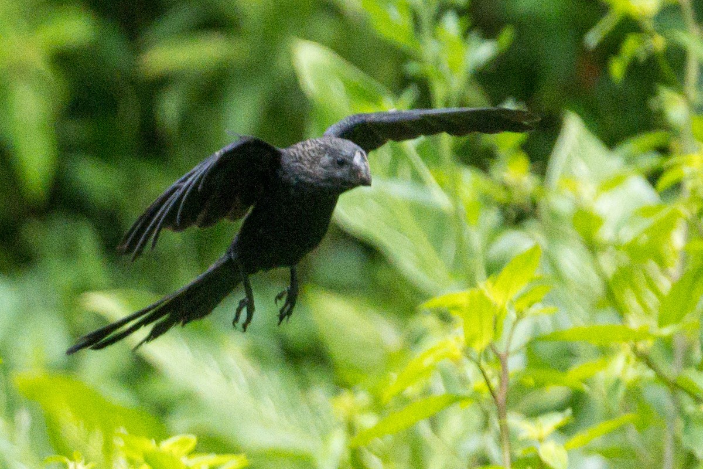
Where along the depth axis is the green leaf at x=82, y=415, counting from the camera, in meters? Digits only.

1.078

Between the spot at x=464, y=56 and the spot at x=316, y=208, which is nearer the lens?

spot at x=316, y=208

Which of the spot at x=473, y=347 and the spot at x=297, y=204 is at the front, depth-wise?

spot at x=297, y=204

